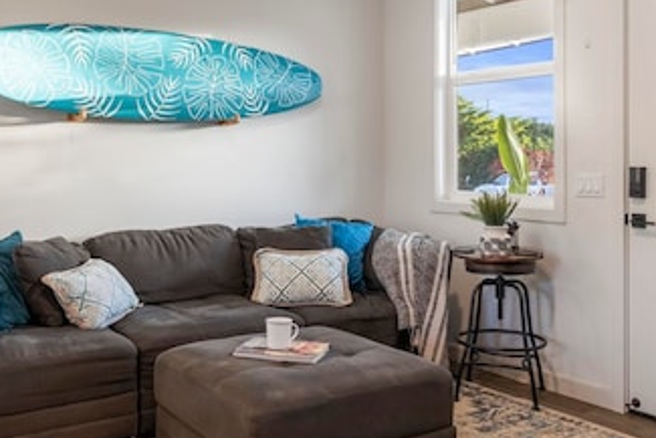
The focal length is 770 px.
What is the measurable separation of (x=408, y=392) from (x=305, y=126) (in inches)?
97.6

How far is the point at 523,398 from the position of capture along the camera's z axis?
155 inches

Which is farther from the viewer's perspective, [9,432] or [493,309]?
[493,309]

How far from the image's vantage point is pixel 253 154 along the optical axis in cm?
462

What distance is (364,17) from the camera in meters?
5.05

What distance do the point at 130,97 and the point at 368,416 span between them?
7.47ft

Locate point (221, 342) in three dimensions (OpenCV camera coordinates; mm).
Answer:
(-420, 477, 3054)

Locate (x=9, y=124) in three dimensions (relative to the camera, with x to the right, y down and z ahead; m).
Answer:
(-1.59, -0.47, 3.77)

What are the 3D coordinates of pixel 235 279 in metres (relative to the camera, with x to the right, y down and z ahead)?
(-0.50, 0.32, 4.20)

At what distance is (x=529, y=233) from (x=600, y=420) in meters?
1.00

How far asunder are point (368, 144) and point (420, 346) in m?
1.53

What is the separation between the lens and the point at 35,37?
3715 mm

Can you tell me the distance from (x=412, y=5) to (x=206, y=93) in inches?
59.8

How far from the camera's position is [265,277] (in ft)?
13.1

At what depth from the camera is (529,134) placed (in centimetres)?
427

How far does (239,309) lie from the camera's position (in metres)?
3.77

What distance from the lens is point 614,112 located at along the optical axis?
3.67 m

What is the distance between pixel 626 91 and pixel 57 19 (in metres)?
2.83

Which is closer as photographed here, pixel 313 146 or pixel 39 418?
pixel 39 418

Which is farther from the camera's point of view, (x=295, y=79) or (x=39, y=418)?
(x=295, y=79)

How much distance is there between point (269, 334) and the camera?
9.29 ft

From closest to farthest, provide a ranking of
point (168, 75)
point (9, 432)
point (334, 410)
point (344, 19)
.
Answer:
point (334, 410), point (9, 432), point (168, 75), point (344, 19)

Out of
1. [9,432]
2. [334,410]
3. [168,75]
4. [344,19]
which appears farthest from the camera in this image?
[344,19]
